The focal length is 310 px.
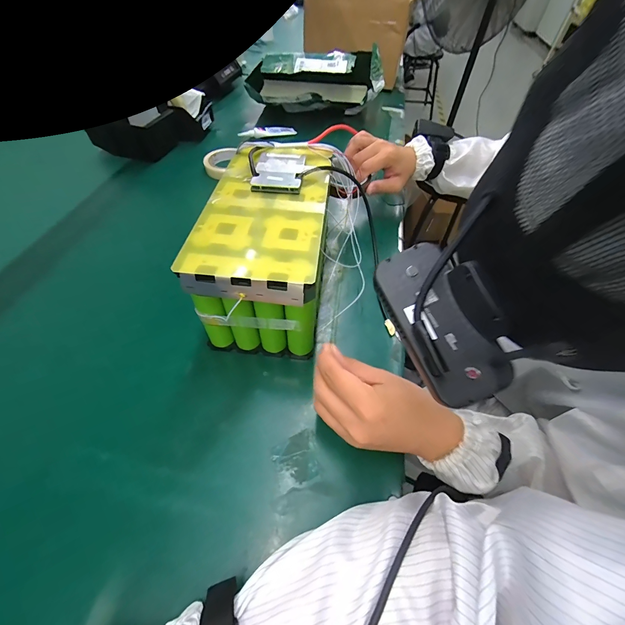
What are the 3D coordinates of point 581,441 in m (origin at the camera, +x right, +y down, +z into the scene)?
(0.276, 0.132, 0.317)

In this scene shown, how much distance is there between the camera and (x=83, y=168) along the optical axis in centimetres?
88.1

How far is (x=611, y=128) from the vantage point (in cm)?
10.0

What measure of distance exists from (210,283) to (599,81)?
276mm

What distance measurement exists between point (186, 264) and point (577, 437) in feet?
1.42

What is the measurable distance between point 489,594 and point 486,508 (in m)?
0.07

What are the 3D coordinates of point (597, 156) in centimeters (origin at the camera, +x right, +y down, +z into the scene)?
(9.7, -5.3, 10.5)

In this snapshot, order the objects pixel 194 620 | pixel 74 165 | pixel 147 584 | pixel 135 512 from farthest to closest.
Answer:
pixel 74 165 > pixel 135 512 > pixel 147 584 > pixel 194 620

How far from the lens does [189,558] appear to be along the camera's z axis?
26.8 centimetres

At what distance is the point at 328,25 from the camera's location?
34.29 inches

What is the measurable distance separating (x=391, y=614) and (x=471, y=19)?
1.97m

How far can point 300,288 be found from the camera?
290 millimetres

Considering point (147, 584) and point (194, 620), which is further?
point (147, 584)

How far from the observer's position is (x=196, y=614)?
21.4cm

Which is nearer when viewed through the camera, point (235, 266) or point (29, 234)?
point (235, 266)

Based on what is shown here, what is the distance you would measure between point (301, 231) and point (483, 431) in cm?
26.5

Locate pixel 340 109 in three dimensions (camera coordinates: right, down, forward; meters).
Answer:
(0.077, -0.548, 0.835)

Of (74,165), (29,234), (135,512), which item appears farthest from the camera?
(74,165)

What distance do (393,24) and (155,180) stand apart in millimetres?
744

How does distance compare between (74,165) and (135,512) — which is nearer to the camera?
(135,512)

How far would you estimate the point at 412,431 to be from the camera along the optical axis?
0.27 meters

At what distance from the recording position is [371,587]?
0.21 m

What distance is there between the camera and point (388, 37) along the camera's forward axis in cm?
84.3
